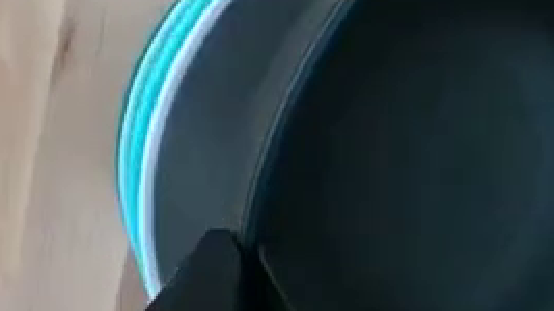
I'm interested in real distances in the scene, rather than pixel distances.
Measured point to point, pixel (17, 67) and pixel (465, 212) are 18.1 centimetres apart.
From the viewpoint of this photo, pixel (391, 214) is 15.2 centimetres away.
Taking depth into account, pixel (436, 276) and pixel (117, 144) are 15.7 centimetres apart.
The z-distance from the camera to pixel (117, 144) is 27.4 centimetres.
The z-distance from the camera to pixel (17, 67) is 25.6 centimetres.
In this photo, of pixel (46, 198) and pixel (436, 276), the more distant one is pixel (46, 198).
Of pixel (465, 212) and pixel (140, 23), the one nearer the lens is pixel (465, 212).
